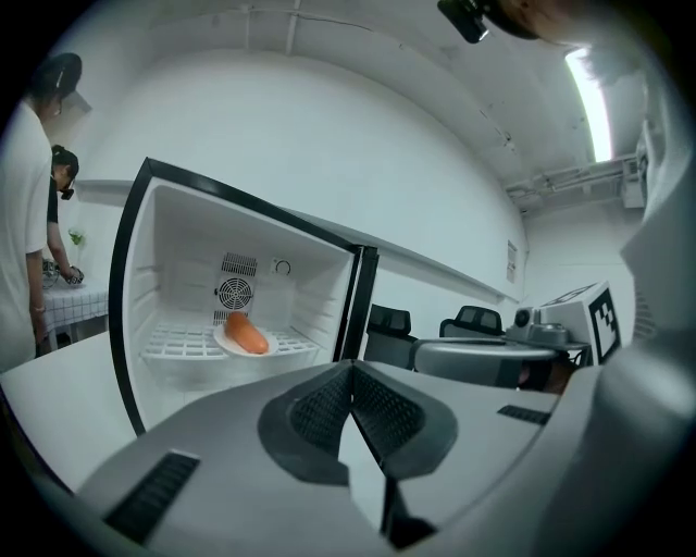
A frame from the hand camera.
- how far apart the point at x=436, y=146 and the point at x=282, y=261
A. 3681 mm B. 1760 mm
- B. 1760 mm
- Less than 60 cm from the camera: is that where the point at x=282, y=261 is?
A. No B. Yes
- B. Yes
